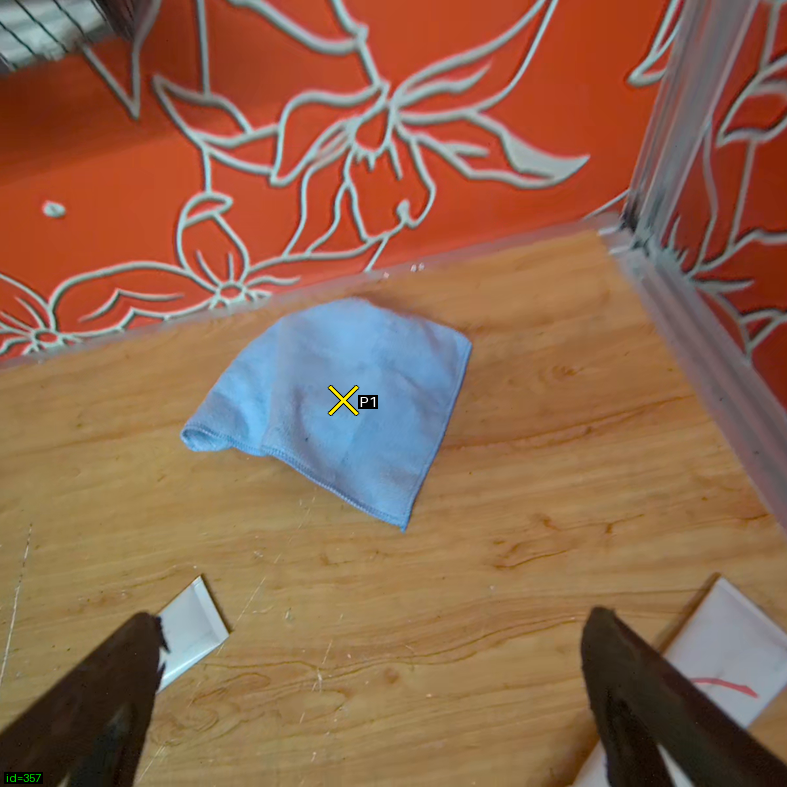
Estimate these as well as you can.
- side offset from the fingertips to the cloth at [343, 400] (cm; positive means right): -2.8
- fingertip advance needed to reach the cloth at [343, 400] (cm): 26.0
